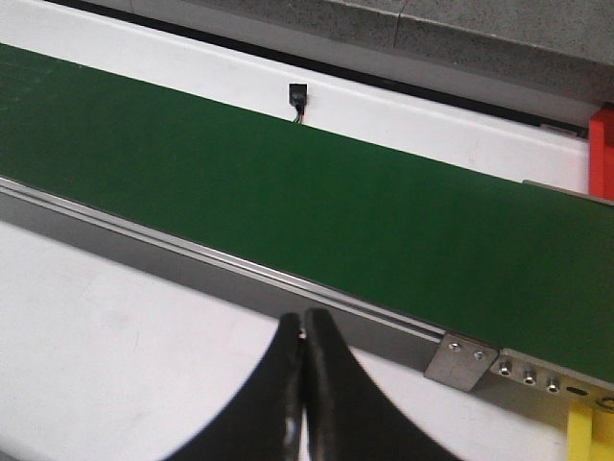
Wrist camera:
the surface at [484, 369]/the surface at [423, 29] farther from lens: surface at [423, 29]
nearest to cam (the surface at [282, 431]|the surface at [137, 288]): surface at [282, 431]
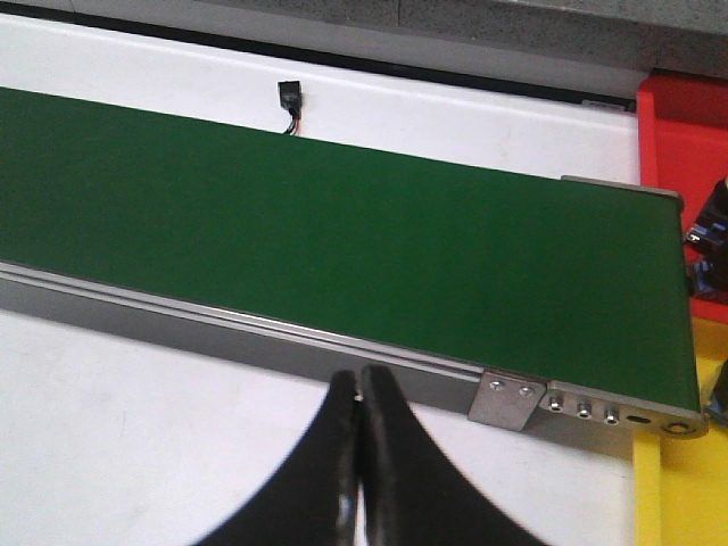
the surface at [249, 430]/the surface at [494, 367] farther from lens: surface at [249, 430]
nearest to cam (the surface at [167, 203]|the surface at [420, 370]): surface at [420, 370]
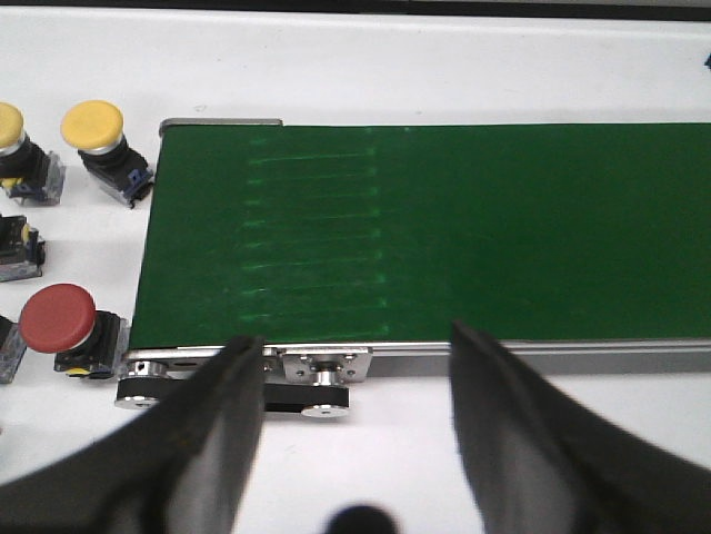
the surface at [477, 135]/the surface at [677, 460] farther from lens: surface at [477, 135]
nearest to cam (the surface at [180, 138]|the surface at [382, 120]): surface at [180, 138]
